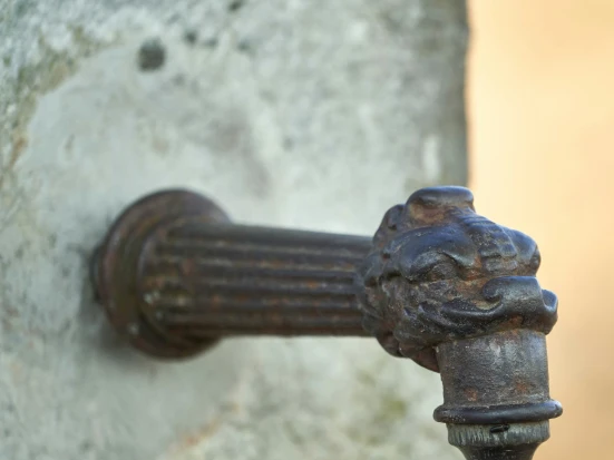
sensor-to-animal face ornament at <448, 276> distance	29.9 in
the water faucet at <359, 293> z distance from camera	32.0 in
estimated 3D distance, the spot at pixel <224, 409> to the animal face ornament at <448, 276>	9.9 in
the spot at pixel <177, 304> distance from viewpoint	34.9 in
Euclidean distance the spot at pixel <256, 8> to the water faucet at <359, 293>	8.8 in
distance from camera to the spot at pixel <256, 8>	38.9 in
camera-to-spot at pixel <224, 409> distance	38.6 in
the spot at pixel <88, 22> depth estimate	34.9 in
